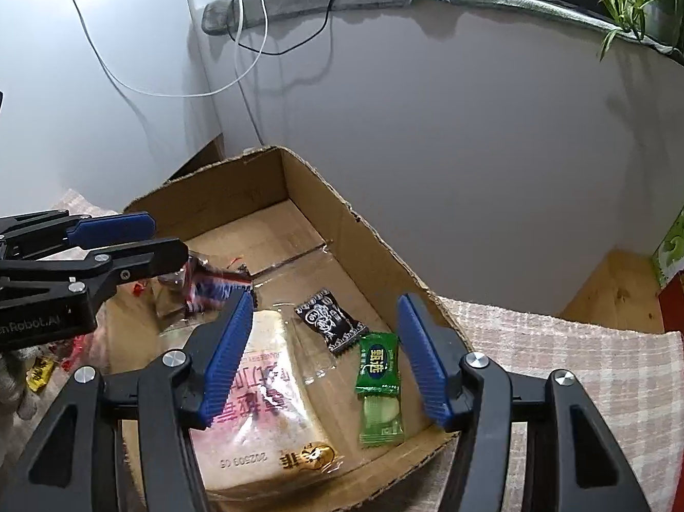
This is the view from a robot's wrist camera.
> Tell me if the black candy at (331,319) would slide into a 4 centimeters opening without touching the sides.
Yes
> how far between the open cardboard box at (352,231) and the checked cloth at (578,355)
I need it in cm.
Approximately 19.8 centimeters
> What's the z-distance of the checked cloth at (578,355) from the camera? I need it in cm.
Approximately 15.8 centimeters
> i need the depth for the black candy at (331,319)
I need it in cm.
Approximately 20.4 centimeters
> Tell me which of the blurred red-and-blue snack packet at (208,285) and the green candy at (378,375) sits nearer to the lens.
The green candy
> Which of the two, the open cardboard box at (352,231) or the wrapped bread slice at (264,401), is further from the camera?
The open cardboard box
